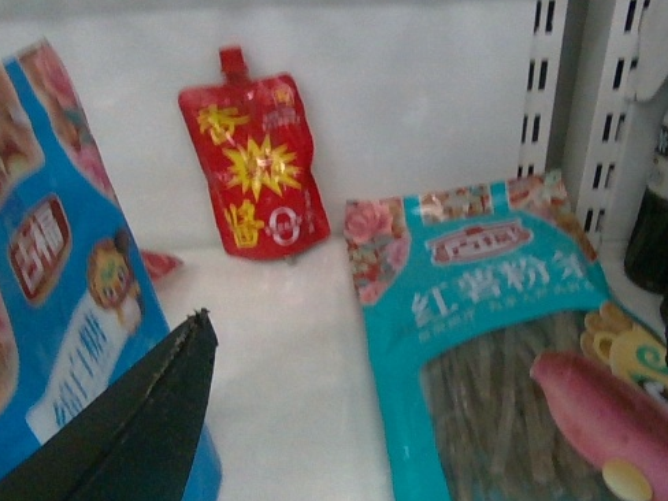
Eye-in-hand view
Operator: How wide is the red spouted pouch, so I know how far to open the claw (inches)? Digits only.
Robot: 3.6
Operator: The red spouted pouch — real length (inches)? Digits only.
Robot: 6.9
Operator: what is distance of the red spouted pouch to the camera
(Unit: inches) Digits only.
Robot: 17.6
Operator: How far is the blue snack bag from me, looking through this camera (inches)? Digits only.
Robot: 7.2
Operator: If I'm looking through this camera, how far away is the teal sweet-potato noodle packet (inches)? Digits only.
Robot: 12.6
